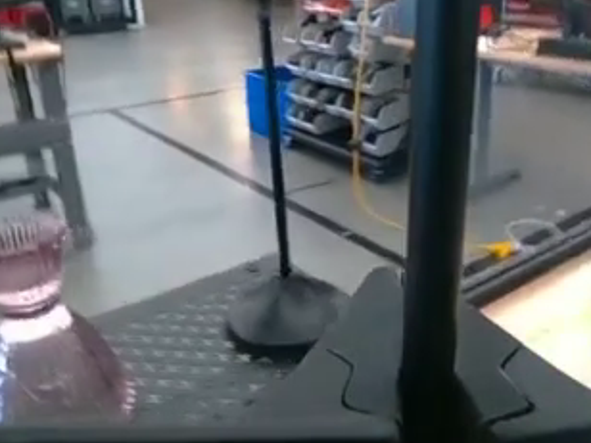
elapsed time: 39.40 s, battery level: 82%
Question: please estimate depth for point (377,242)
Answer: approx. 2.67 meters

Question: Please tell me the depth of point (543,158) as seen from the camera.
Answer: approx. 3.52 meters

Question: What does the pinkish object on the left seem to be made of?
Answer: It seems to be made of clear, pink-tinted glass or plastic.

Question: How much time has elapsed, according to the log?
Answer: The elapsed time is 39.40 s.

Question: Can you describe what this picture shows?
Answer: A workshop-like room seen past a dark pole, with a pinkish see-through object on the left, a black stand with a round base in the middle, and a rack of bins and a yellow cord in the background.

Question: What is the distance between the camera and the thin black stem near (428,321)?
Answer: approx. 0.07 meters

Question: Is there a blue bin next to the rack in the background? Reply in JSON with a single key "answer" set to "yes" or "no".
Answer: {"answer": "yes"}

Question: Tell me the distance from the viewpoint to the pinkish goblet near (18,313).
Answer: approx. 0.25 meters

